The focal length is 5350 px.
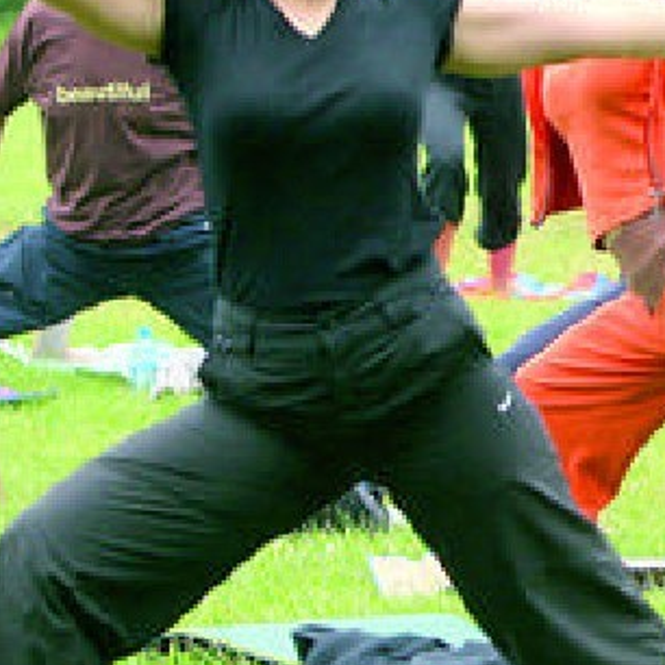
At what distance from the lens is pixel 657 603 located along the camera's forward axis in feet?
46.6

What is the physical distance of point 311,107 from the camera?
9.07 m

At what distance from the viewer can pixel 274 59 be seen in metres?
9.15

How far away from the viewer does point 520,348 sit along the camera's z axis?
13.9 metres

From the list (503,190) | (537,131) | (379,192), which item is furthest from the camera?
(503,190)

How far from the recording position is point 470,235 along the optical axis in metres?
32.6

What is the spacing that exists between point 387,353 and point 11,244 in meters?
7.98

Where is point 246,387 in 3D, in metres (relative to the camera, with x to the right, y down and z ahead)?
(-0.15, 0.10, 9.28)

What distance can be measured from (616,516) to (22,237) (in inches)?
82.9

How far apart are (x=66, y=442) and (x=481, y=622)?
433 inches

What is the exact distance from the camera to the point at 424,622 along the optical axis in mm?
13626

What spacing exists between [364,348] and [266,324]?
0.20 m

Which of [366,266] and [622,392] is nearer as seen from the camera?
[366,266]

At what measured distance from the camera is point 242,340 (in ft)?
30.6

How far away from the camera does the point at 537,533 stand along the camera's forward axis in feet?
30.3

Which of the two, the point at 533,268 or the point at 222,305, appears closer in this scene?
the point at 222,305

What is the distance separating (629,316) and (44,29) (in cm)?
472

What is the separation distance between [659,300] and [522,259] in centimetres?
1887

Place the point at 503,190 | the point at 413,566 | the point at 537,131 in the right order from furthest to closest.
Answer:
the point at 503,190, the point at 413,566, the point at 537,131

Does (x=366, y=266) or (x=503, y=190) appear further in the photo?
(x=503, y=190)

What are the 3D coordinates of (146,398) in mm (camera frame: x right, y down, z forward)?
(-776, 277, 22372)

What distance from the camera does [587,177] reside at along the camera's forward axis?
12078mm

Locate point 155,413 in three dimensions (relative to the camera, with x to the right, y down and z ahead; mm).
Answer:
(-713, 328, 21561)
